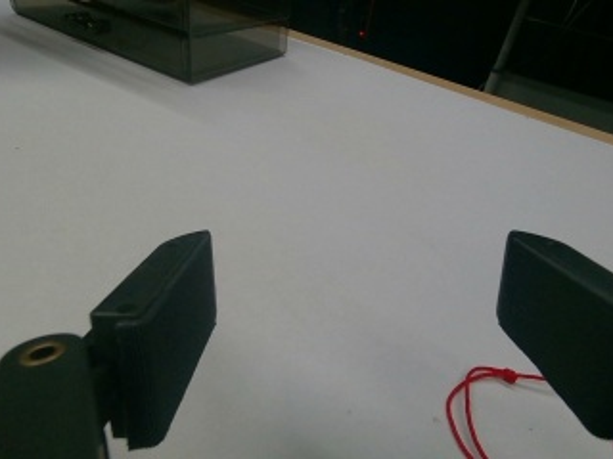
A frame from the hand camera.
> Who is nearer to the camera, point (163, 410) or point (52, 159)? Reply in plain English.
In the depth comparison of point (163, 410) and point (52, 159), the closer one is point (163, 410).
> Can you tell how far point (426, 421) is from the camera? A rough figure will do. Reply in plain English.
Relative to the camera, point (426, 421) sits at a depth of 5 inches.
> Say the depth of point (280, 165). A rough figure will do. Reply in plain English.
From where the picture was taken, point (280, 165) is about 10 inches away.
> How far back from the lens is point (14, 29)? A rough figure will do. Reply in plain English.
From where the picture was taken, point (14, 29) is about 15 inches away.
> Tell me which of point (150, 117) and point (424, 375) is more distant from the lens. Reply in plain English.
Of the two, point (150, 117) and point (424, 375), the farther is point (150, 117).
